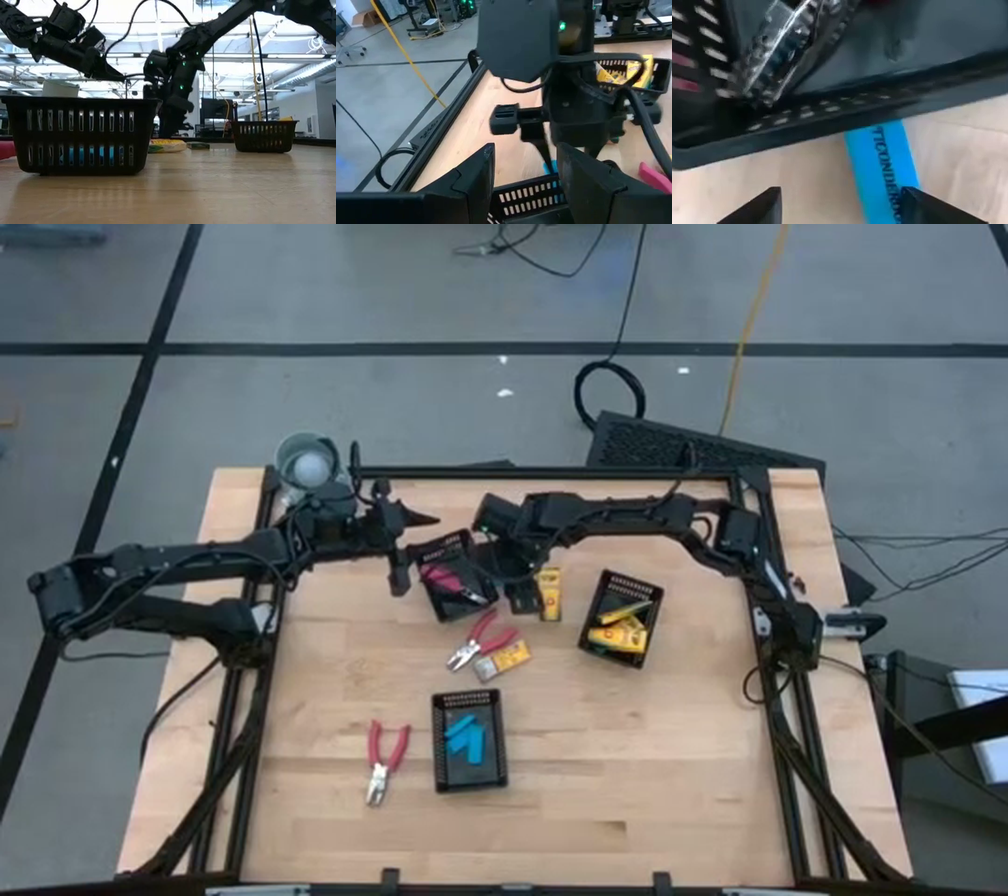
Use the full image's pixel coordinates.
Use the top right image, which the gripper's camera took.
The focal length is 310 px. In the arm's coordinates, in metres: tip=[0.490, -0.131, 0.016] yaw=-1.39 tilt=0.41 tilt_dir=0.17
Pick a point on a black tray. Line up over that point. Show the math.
Black tray: at (820, 79)
Spot straight below the gripper: (840, 195)
Offset right in the image: about -0.008 m
Offset up in the image: about 0.044 m
Image right, in the arm's axes = (cos(yaw), sin(yaw)) = (cos(-1.39), sin(-1.39)) = (0.180, -0.984)
Image up, in the arm's axes = (-sin(yaw), cos(yaw)) = (0.984, 0.180)
Move = offset right * image right + offset up * image up = -0.008 * (0.180, -0.984) + 0.044 * (0.984, 0.180) = (0.042, 0.016) m
Target = tip + move = (0.490, -0.131) + (0.042, 0.016) = (0.532, -0.115) m
Distance to move = sqrt(0.042^2 + 0.016^2) = 0.045 m
Lined up already (within 0.02 m)? 0.045 >= 0.02, so no
